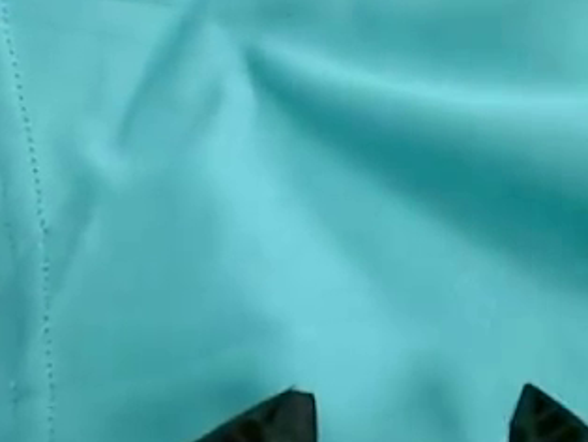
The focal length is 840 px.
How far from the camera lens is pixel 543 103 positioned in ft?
0.532

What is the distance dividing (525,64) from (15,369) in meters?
0.117

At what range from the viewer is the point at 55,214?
0.183 metres

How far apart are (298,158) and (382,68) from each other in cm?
2.5

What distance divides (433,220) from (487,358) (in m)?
0.029

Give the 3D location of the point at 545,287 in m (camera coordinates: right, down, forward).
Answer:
(0.047, 0.012, 0.155)

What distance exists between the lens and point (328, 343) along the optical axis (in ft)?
0.530

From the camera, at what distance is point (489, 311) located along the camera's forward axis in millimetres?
156

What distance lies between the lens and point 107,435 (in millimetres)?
162

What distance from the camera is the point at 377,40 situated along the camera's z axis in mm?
178

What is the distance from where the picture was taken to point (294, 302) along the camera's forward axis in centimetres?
16.8

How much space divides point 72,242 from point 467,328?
0.275 ft

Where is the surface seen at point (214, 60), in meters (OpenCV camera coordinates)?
(-0.017, -0.034, 0.187)

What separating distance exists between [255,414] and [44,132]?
96 millimetres

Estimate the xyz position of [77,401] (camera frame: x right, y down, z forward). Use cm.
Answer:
(-4.2, 3.5, 16.7)

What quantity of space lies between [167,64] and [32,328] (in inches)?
2.48

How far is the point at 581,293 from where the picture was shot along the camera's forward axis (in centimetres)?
15.3

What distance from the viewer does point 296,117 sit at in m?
0.178
